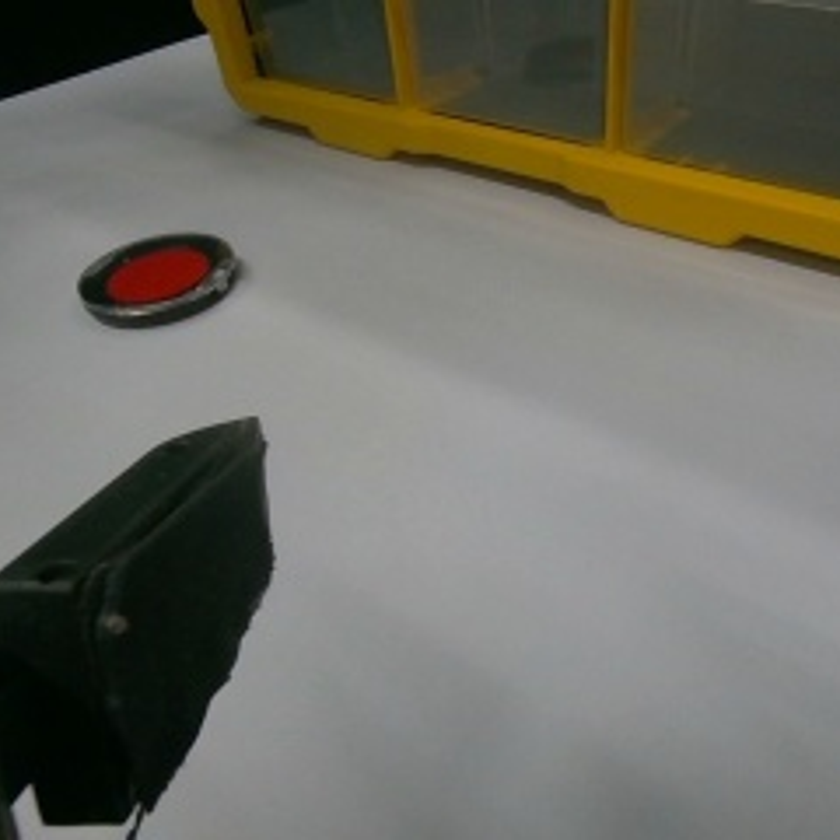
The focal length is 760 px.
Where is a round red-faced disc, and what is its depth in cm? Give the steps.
Position in the image: (162, 278)
Edges: (84, 305), (230, 256)
Span in pixels = √((230 − 84)² + (305 − 256)²) = 154 px
Real span ≈ 5.8 cm
Depth = focal length × real span / span in pixels = 760 × 5.8 / 154 = 28.6 cm
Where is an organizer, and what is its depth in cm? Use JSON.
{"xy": [792, 124], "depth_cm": 27.7}
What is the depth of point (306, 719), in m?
0.167
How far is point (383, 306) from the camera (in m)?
0.292
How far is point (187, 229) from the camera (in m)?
0.353
